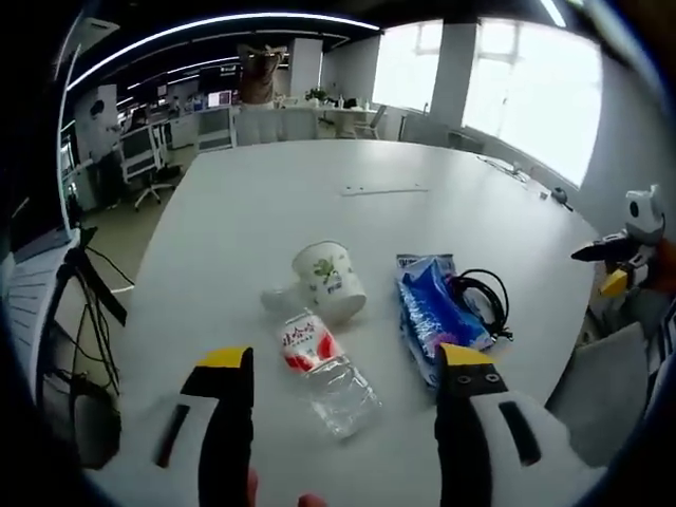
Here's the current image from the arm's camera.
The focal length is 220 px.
- If a sideways scanning beam hits the white paper cup after the blue packet at (433,321), is it travelling toward the left or right?
- left
- Suppose the picture is mirrored top-to-bottom. Is the blue packet at (433,321) then to the right or left of the white paper cup?
- right
